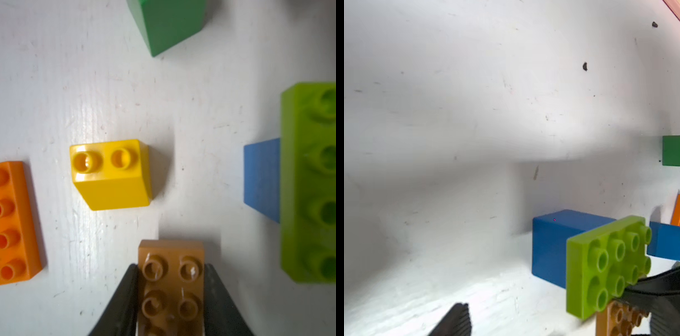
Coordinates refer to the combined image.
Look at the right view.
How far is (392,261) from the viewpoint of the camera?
0.386ft

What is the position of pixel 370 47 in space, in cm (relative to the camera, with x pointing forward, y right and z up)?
(10.8, -4.9, 4.1)

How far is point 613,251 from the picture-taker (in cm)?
12.5

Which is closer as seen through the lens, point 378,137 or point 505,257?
point 378,137

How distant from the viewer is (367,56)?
107mm

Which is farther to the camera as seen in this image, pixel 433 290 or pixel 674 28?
pixel 674 28

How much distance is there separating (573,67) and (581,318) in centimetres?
13.8

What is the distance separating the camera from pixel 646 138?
10.22 inches

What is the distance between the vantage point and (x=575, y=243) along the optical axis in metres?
0.117

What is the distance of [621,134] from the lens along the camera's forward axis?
0.742ft

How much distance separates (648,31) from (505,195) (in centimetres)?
22.2

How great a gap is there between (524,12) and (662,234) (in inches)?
9.19

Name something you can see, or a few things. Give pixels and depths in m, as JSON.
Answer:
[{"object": "blue brick", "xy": [551, 243], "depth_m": 0.156}]

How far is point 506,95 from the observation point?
0.146m

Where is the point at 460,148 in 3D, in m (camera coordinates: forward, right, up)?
(0.132, -0.022, 0.009)

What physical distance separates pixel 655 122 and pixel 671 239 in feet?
0.370

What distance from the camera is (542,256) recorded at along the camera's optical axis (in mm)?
160

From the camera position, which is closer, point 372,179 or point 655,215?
point 372,179
